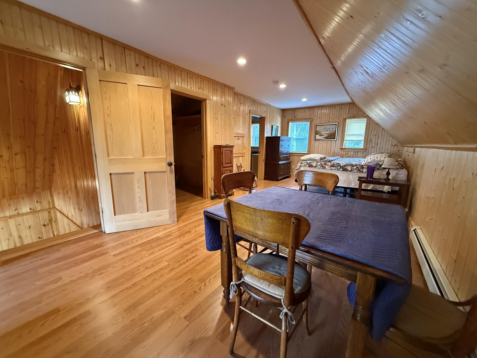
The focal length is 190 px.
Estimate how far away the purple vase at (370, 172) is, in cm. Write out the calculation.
Endpoints: (371, 165), (370, 179)
Physical size ≈ 30.0 cm
Apparent size = √((371 - 370)² + (179 - 165)²) = 14 px
Depth = focal length · physical size / apparent size = 190 · 30.0 / 14 = 407.1 cm
